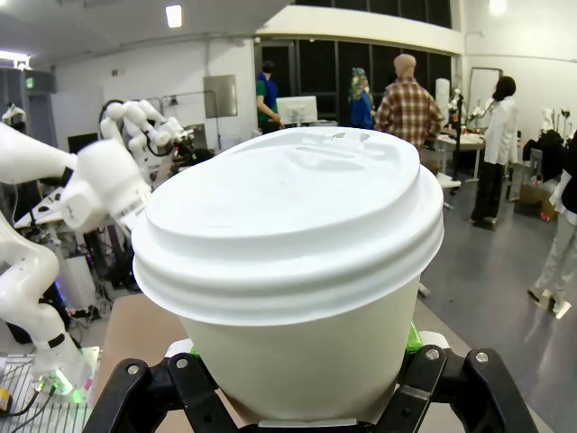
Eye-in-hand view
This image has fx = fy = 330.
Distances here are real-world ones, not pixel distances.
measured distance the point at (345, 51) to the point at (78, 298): 6.5 metres
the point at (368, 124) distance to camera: 4.3 metres
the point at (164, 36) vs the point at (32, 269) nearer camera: the point at (32, 269)
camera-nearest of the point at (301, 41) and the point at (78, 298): the point at (78, 298)
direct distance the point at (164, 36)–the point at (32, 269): 5.7 metres
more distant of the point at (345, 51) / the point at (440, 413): the point at (345, 51)
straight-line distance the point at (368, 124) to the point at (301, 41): 2.9 metres
